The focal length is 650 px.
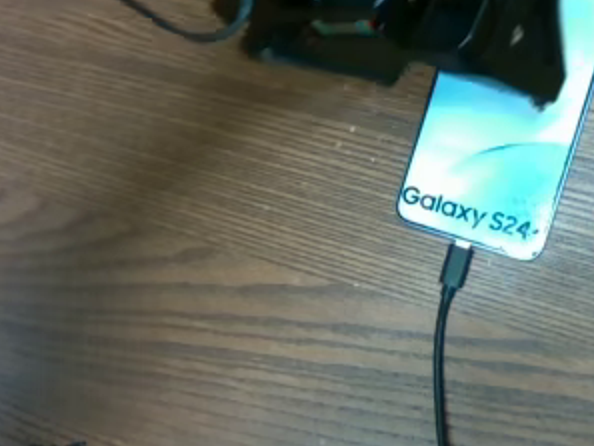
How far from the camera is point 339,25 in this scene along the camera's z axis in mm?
213

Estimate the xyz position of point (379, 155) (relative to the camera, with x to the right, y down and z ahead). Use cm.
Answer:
(4.3, -3.5, 33.2)

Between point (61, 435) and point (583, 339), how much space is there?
0.966 feet

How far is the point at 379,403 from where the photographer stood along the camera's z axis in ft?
1.058

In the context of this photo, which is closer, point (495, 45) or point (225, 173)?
point (495, 45)

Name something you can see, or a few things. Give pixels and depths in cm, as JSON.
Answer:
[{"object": "phone", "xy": [499, 129], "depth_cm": 30.3}]

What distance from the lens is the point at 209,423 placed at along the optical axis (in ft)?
1.172

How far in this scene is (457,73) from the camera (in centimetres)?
20.5

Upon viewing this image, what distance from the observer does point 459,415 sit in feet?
1.007

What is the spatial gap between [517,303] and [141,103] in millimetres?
235

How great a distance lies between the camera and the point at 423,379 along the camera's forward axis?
12.41 inches

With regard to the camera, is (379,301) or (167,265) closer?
(379,301)

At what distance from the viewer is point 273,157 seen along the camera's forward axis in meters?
0.354

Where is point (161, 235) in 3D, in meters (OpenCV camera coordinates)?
(-0.073, 0.007, 0.376)

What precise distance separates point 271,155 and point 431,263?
0.104 m

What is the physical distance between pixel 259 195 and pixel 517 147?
138 millimetres

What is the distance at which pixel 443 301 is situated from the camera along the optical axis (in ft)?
1.027
